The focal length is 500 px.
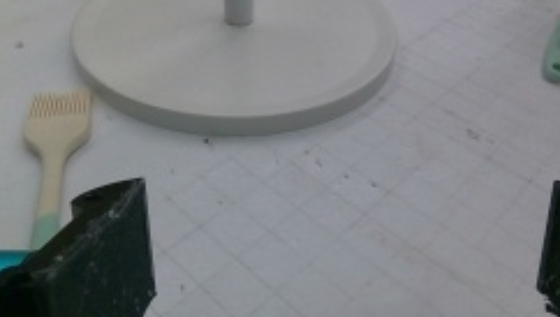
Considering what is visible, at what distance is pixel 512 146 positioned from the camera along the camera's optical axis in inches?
10.65

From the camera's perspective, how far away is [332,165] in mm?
254

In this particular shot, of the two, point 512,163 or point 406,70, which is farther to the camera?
point 406,70

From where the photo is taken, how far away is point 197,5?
13.73 inches

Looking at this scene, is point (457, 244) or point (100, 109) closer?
point (457, 244)

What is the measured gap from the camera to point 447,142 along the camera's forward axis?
0.271m

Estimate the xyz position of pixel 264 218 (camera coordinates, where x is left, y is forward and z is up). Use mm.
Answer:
(7, 227, -27)

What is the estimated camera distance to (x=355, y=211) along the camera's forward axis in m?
0.232

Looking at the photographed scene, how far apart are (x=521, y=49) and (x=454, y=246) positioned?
19.4cm

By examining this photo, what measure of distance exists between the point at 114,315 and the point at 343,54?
0.255 metres

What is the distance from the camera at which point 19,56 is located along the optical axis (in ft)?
1.033

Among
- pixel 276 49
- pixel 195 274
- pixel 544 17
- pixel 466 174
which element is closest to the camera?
pixel 195 274

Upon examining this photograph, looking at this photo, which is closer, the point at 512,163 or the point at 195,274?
the point at 195,274

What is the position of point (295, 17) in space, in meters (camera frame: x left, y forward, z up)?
(-0.010, 0.342, 0.095)

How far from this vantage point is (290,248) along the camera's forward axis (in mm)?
215

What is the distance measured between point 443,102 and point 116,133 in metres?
0.186

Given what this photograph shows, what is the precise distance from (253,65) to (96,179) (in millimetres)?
112

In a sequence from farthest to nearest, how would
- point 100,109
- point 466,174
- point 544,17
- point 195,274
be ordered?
point 544,17 → point 100,109 → point 466,174 → point 195,274

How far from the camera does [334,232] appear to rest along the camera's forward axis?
223 millimetres

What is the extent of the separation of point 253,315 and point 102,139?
128 mm

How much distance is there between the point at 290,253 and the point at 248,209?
0.031 m

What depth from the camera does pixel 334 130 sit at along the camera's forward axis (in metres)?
0.275

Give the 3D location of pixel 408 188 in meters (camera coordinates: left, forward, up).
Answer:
(-0.063, 0.244, -0.015)
